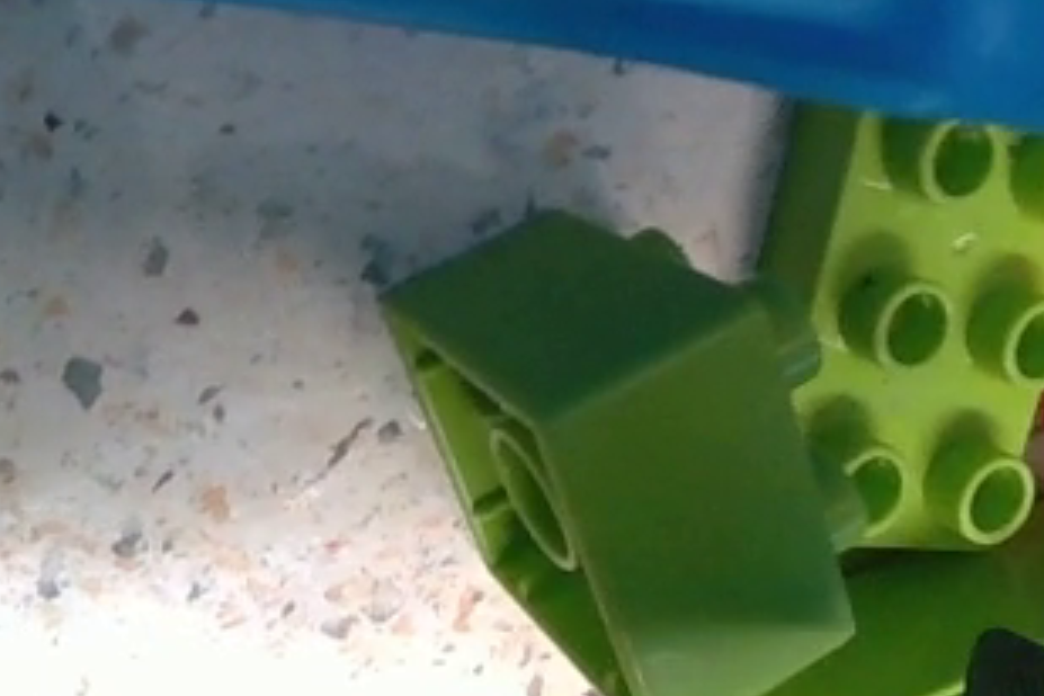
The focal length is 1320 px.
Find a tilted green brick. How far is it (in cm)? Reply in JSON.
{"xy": [636, 467], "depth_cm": 9.3}
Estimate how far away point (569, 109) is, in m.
0.119
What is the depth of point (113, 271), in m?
0.109
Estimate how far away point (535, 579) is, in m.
0.116
